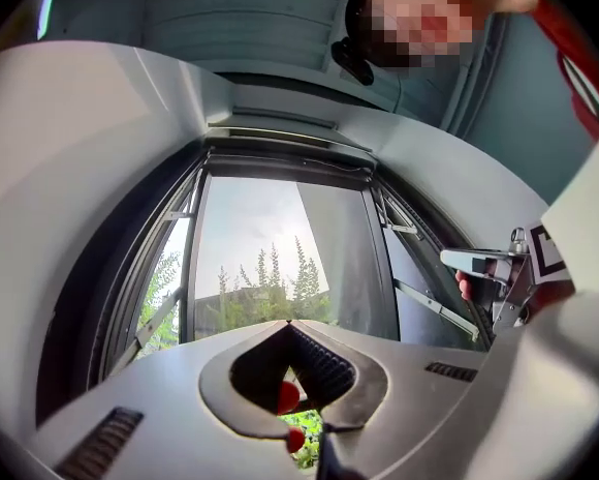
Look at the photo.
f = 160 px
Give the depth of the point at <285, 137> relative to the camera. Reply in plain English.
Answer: About 573 mm from the camera.
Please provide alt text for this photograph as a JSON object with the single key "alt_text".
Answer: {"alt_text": "Wide-angle view past a pale gripper towards an open window with greenery outside and a person with a pixelated face at the top right."}
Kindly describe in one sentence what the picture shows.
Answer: The picture shows a distorted wide-angle view of an open, dark-framed window with metal support arms and green plants beyond it, with a pale gripper in the foreground, a metal device at the right and a person with a pixelated face above.
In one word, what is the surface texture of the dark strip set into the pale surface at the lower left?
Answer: Ribbed
